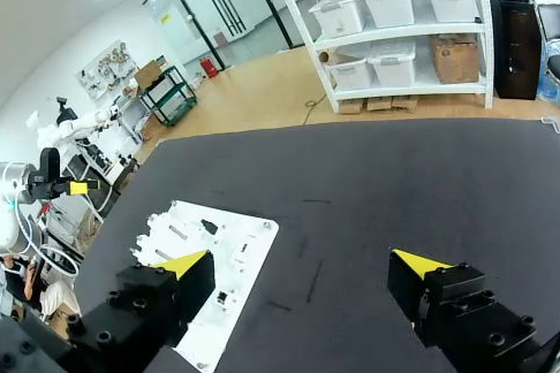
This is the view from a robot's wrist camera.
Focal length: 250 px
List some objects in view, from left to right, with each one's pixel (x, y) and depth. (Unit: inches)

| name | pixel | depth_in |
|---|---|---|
| brown cardboard box | [151, 71] | 103.1 |
| brown cardboard box | [350, 106] | 63.8 |
| white plastic storage bin | [356, 74] | 55.8 |
| brown cardboard box | [383, 103] | 59.3 |
| white plastic storage bin | [393, 63] | 49.4 |
| brown cardboard box | [409, 103] | 54.9 |
| white metal shelf | [425, 23] | 39.9 |
| brown cardboard box | [455, 56] | 42.5 |
| white metal shelf | [478, 88] | 43.9 |

